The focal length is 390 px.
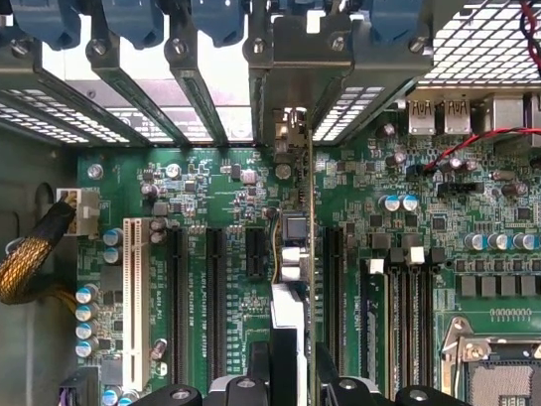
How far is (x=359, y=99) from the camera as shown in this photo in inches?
5.10

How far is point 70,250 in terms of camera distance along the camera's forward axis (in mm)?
204

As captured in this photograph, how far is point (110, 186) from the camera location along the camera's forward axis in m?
0.207

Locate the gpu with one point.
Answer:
(309,263)

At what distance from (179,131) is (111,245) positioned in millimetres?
71

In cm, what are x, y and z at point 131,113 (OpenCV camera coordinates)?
(-5.4, -3.5, 15.0)

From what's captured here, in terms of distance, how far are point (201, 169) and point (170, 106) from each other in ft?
0.227

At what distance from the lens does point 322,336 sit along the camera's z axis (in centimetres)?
20.5

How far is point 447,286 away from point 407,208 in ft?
0.156

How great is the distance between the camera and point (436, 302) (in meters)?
0.210

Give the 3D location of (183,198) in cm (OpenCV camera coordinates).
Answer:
(-4.7, -0.3, 20.8)

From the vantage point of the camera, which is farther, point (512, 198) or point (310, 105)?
point (512, 198)

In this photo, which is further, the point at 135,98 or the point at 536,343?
the point at 536,343

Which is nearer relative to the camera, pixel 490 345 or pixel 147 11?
pixel 147 11

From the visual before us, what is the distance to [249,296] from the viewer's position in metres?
0.207

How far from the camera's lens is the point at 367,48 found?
3.98 inches

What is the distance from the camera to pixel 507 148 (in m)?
0.206

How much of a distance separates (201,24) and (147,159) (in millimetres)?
129
